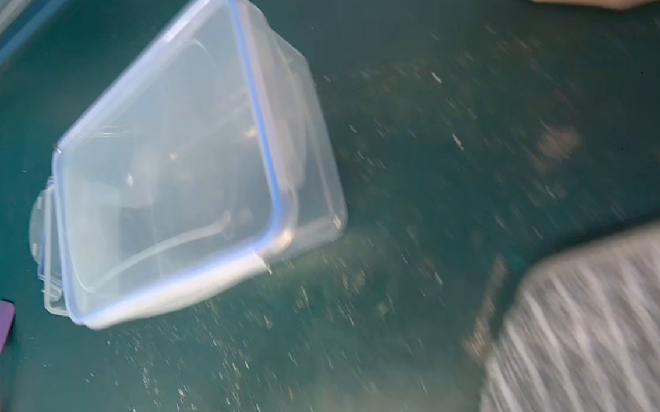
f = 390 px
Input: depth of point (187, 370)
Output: 0.331 meters
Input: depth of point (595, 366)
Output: 0.178 meters
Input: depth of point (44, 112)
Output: 0.525 meters
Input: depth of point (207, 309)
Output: 0.326 meters
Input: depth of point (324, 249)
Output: 0.274 meters
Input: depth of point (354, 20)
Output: 0.280 meters
